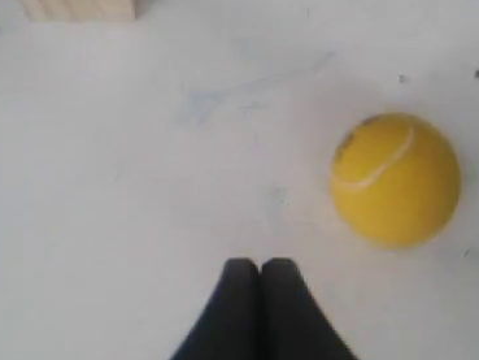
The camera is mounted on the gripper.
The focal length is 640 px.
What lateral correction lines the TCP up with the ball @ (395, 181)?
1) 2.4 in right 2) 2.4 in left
1
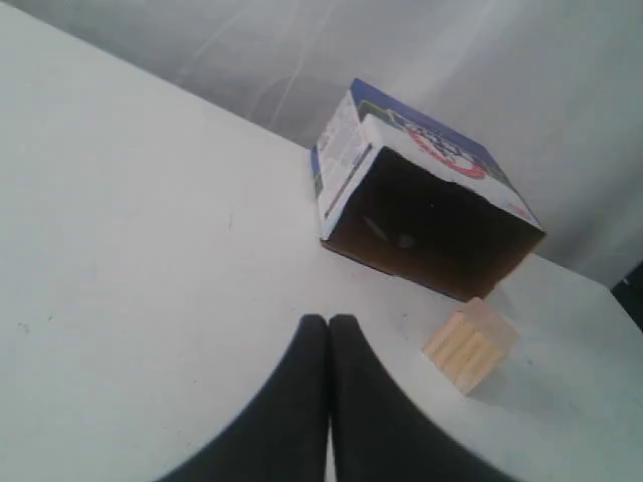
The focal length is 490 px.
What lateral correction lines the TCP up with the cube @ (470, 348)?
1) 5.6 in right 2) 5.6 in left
1
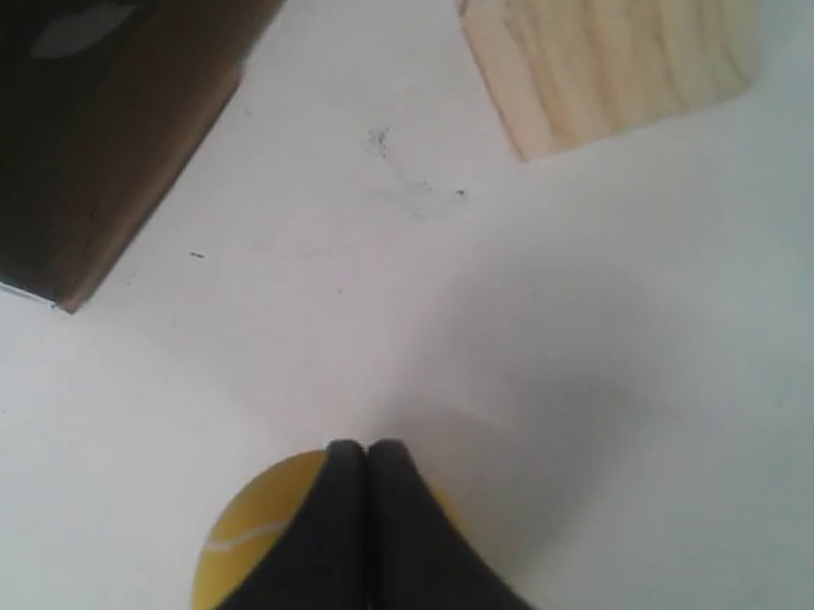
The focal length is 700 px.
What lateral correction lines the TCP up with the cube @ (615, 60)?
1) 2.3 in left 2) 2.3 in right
2
